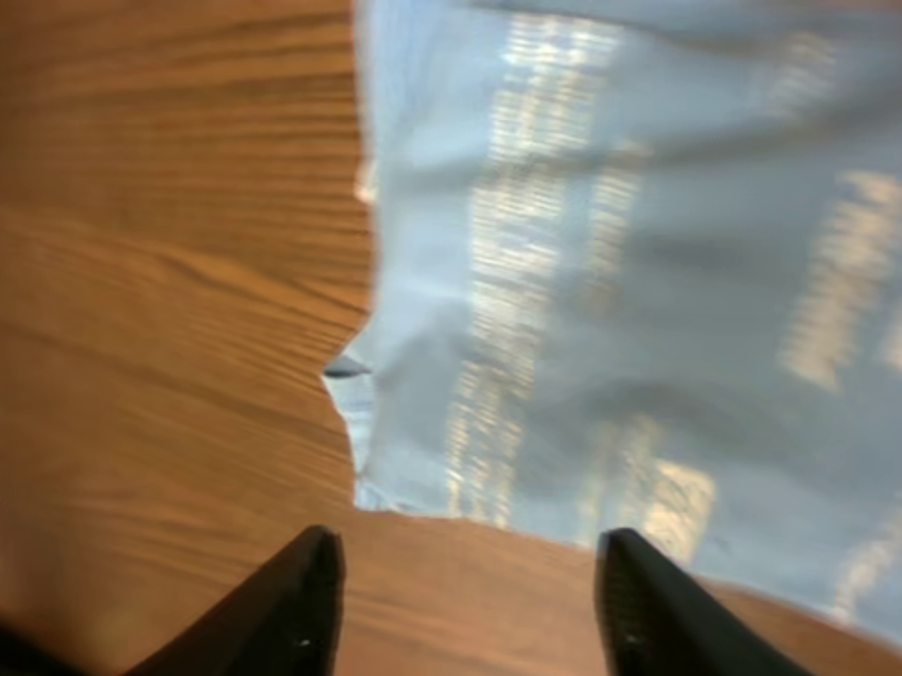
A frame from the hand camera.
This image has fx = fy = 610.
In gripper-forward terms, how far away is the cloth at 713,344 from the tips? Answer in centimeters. around 12.3 centimeters
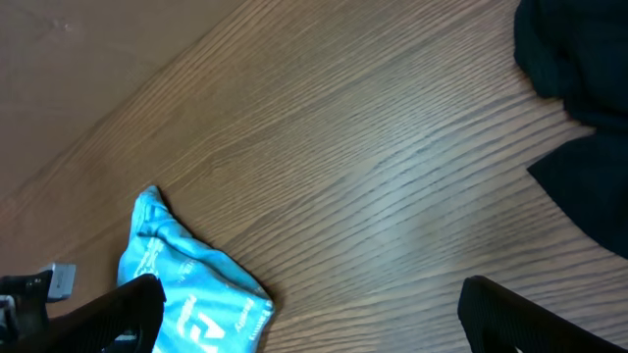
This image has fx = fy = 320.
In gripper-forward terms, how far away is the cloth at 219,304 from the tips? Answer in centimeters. around 19.6 centimeters
